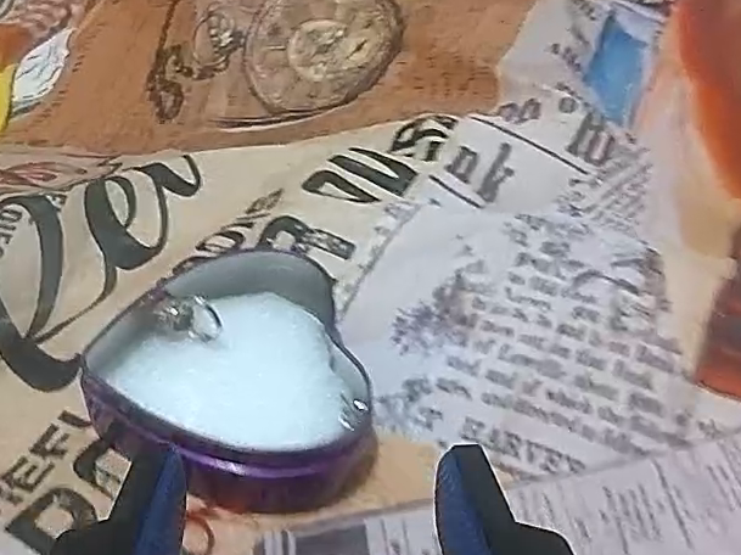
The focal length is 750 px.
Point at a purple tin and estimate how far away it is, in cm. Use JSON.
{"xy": [226, 475], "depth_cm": 23.3}
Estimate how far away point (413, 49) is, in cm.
53.4
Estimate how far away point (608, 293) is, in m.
0.31
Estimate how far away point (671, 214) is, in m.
0.40
